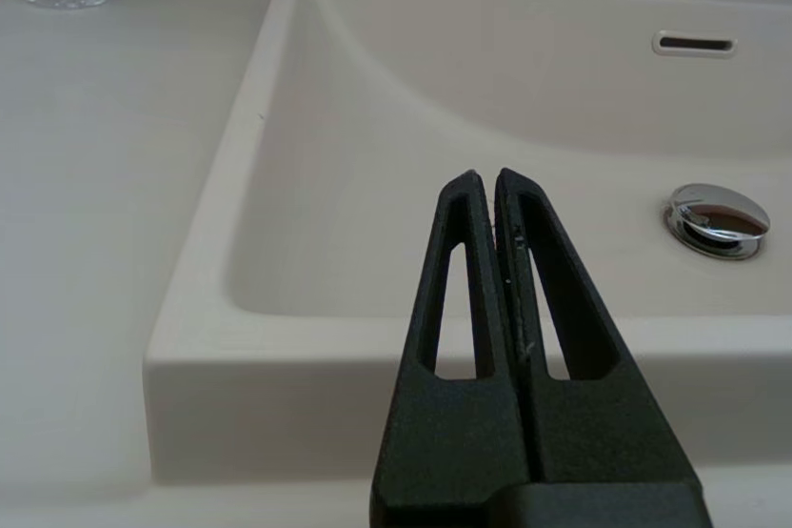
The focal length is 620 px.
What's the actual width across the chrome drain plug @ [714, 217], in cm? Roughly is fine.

About 6 cm.

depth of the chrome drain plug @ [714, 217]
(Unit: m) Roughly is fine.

About 0.41 m.

